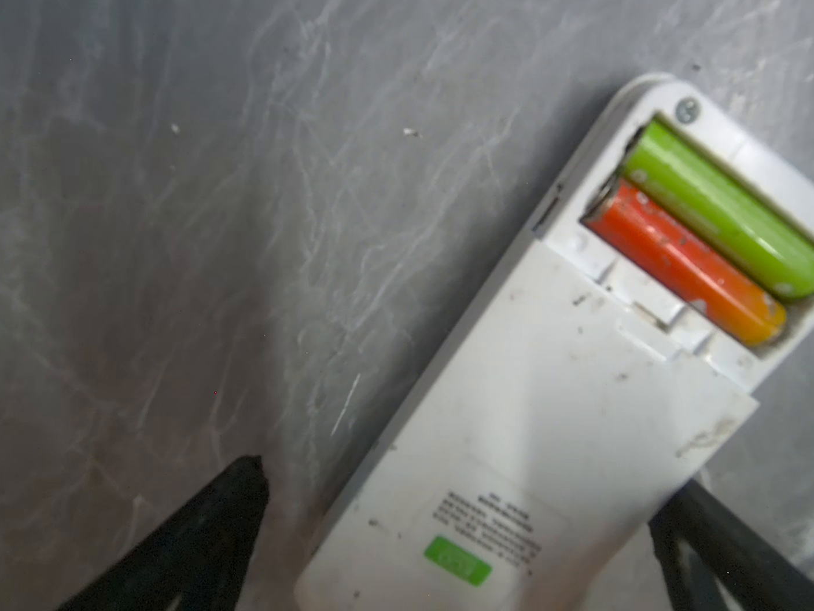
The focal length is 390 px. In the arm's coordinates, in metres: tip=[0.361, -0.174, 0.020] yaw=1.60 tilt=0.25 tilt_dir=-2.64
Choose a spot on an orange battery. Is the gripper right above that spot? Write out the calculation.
Orange battery: pixel (624, 218)
Spot straight below the gripper: (451, 481)
Gap right in the picture ≈ 0.033 m
Gap up in the picture ≈ 0.061 m
Picture right, in the arm's axes = (cos(yaw), sin(yaw)) = (cos(1.60), sin(1.60)) = (-0.029, 1.000)
Picture up, in the arm's axes = (-sin(yaw), cos(yaw)) = (-1.000, -0.029)
Move = gap right × picture right + gap up × picture up = 0.033 × (-0.029, 1.000) + 0.061 × (-1.000, -0.029) = (-0.062, 0.031) m
New position = tip + move = (0.361, -0.174) + (-0.062, 0.031) = (0.299, -0.143) m
Distance to move = √((-0.062)² + 0.031²) = 0.069 m
Lined up (within 0.02 m)? 0.069 ≥ 0.02, so no
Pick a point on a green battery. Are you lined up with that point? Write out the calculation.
Green battery: pixel (666, 168)
Spot straight below the gripper: (451, 481)
Gap right in the picture ≈ 0.040 m
Gap up in the picture ≈ 0.069 m
Picture right, in the arm's axes = (cos(yaw), sin(yaw)) = (cos(1.60), sin(1.60)) = (-0.029, 1.000)
Picture up, in the arm's axes = (-sin(yaw), cos(yaw)) = (-1.000, -0.029)
Move = gap right × picture right + gap up × picture up = 0.040 × (-0.029, 1.000) + 0.069 × (-1.000, -0.029) = (-0.070, 0.038) m
New position = tip + move = (0.361, -0.174) + (-0.070, 0.038) = (0.291, -0.136) m
Distance to move = √((-0.070)² + 0.038²) = 0.080 m
Lined up (within 0.02 m)? 0.080 ≥ 0.02, so no
